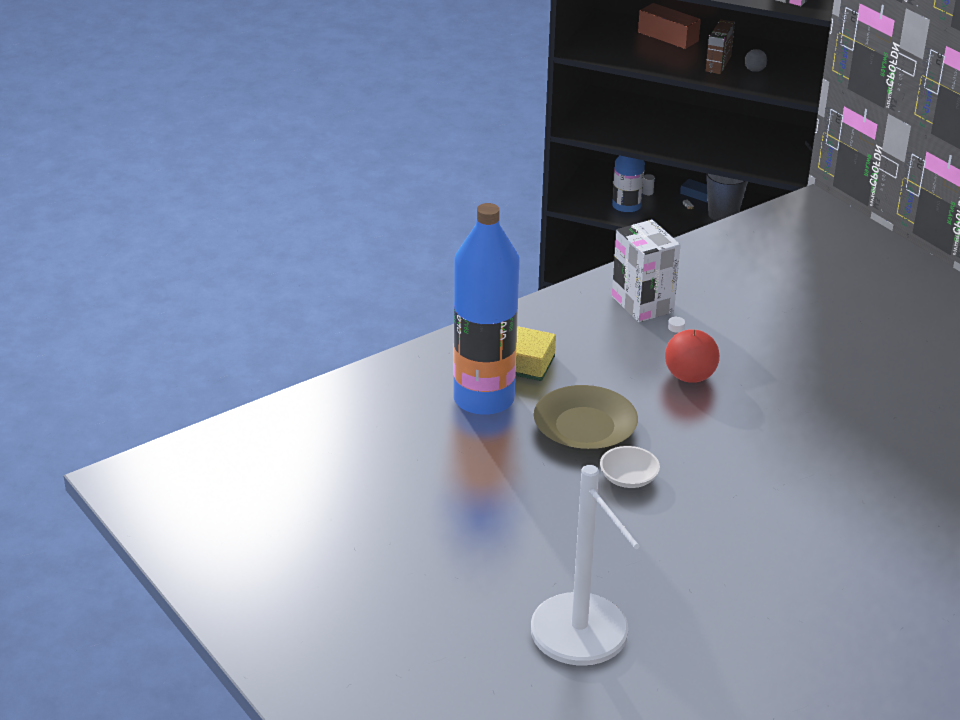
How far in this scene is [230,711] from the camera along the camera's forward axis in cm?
304.1

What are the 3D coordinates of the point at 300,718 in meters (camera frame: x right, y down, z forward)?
(-0.206, 0.412, 2.058)

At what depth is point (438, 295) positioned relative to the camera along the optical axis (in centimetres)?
408.2

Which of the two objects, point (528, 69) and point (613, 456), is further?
point (528, 69)

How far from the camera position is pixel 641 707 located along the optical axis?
2.081 metres

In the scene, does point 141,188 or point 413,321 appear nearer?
point 413,321

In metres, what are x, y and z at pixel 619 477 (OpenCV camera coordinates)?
(0.188, 0.158, 2.414)

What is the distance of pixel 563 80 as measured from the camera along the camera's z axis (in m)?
3.590

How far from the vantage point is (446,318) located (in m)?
4.007

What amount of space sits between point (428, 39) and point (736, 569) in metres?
3.150

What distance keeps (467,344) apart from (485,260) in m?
0.138

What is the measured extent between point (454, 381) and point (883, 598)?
672mm

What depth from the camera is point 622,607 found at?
2.216 meters

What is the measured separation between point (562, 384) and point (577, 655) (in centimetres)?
55.9

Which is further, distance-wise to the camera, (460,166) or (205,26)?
(205,26)

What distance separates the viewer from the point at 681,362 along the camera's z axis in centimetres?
255.8

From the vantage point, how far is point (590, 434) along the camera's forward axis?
8.166 ft
